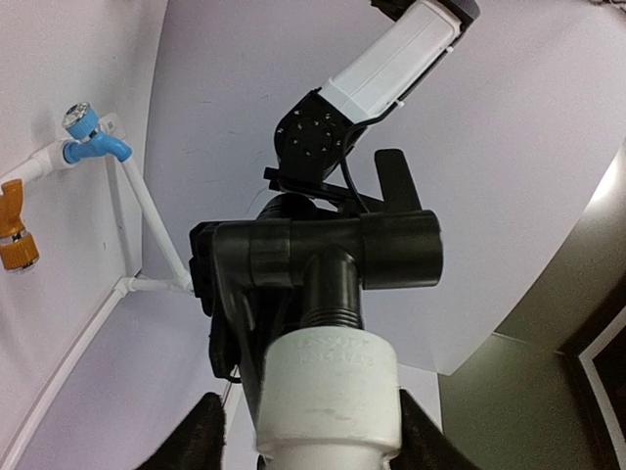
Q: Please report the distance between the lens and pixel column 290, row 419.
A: 7 cm.
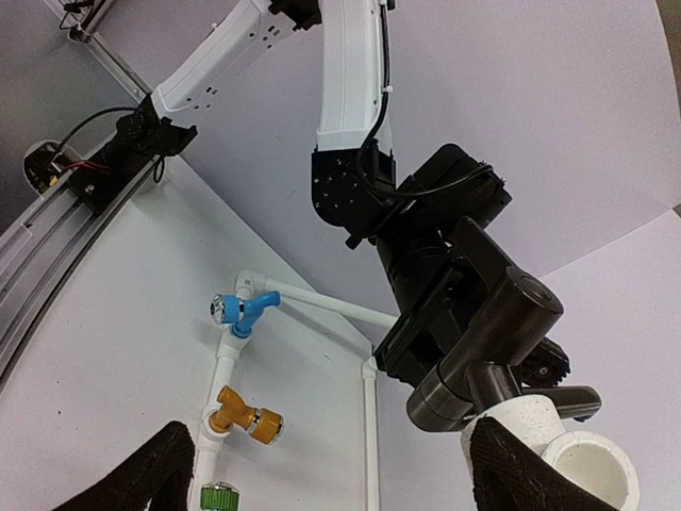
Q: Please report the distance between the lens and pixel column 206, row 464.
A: 39 cm.
